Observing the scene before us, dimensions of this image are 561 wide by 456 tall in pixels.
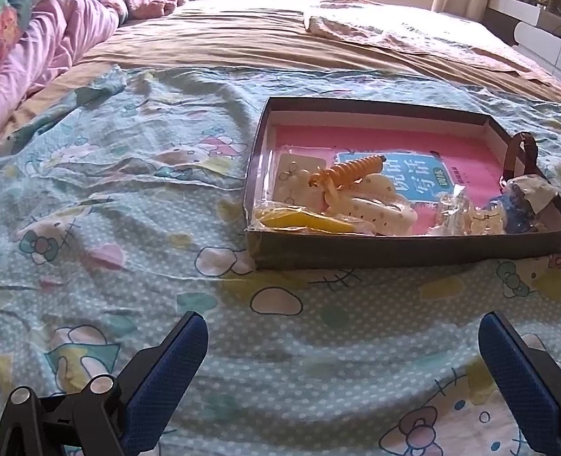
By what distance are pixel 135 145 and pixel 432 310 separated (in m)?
0.377

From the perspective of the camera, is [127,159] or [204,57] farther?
[204,57]

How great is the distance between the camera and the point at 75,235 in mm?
254

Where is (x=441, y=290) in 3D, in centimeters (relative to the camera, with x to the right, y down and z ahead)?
(11.6, 4.7, 22.1)

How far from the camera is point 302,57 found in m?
0.631

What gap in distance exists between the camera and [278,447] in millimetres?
153

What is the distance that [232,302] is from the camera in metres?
0.220

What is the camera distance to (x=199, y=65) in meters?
0.618

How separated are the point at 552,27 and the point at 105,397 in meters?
2.507

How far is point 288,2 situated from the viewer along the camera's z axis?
1.296m

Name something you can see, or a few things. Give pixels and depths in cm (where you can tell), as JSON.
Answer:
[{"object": "cartoon-print bedsheet", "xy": [71, 259], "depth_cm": 24.3}, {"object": "pink booklet", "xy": [396, 140], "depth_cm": 37.9}, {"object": "orange spiral hair tie", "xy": [353, 169]}, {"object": "shallow dark cardboard box lid", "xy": [396, 251], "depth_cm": 22.7}]

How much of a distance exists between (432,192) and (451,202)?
0.163 feet

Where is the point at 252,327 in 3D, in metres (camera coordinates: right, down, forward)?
(-0.019, 0.062, 0.206)

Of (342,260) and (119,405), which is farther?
(342,260)

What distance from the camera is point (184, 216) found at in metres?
0.288

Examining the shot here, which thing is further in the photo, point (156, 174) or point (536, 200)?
point (156, 174)

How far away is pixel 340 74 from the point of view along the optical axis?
559mm

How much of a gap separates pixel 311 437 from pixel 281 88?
1.626 feet
